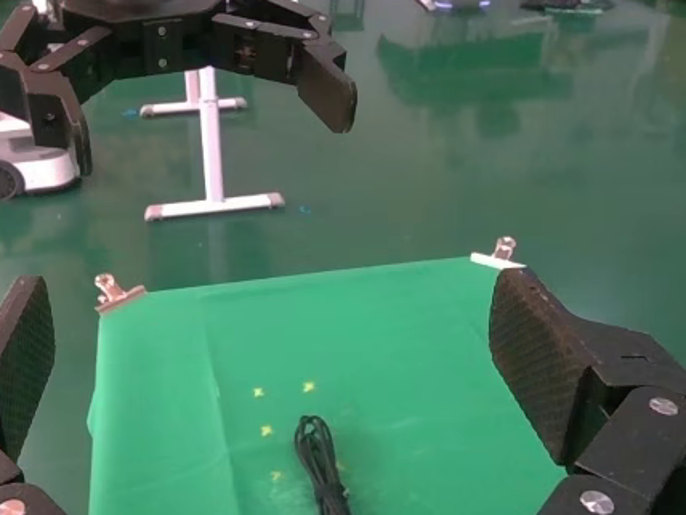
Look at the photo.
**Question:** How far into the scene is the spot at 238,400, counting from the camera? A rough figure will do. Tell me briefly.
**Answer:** Approximately 69 centimeters.

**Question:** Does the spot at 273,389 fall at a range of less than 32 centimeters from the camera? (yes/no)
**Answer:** no

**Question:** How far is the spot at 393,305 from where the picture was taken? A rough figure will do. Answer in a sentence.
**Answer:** The depth is 85 centimeters.

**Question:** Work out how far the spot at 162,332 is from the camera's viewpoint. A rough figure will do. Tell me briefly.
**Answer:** Close to 78 centimeters.

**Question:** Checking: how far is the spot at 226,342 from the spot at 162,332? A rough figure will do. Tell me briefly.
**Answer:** Just about 8 centimeters.

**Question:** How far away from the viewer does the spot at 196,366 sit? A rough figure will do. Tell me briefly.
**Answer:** Somewhere near 73 centimeters.

